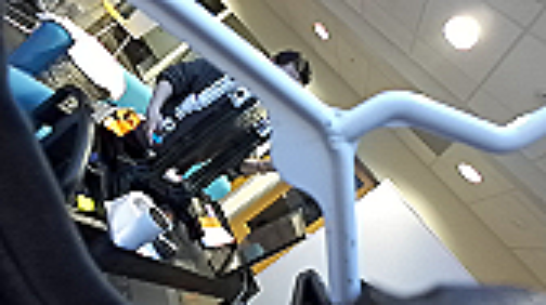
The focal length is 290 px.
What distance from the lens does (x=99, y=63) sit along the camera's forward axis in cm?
177.0

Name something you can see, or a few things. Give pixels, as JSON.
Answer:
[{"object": "thin pale hanger", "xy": [333, 154]}]

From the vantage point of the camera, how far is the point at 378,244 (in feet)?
6.505

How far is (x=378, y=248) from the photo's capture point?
6.484ft

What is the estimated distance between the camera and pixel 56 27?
154.3 cm
